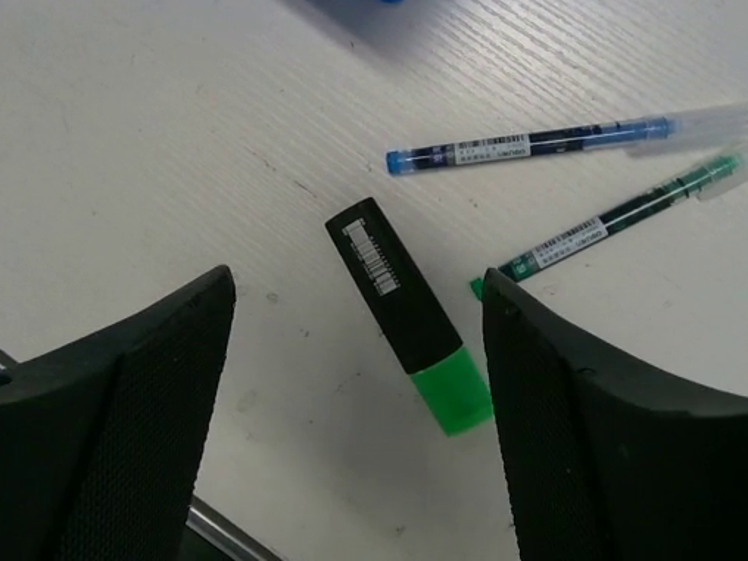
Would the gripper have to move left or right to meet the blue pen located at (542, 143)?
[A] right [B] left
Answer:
A
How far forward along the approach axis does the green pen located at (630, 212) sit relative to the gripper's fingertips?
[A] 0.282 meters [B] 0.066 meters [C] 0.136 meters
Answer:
B
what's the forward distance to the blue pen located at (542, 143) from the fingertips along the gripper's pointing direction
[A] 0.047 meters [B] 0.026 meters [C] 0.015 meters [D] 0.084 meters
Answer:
D
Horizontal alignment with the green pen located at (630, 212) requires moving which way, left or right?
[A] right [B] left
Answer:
A
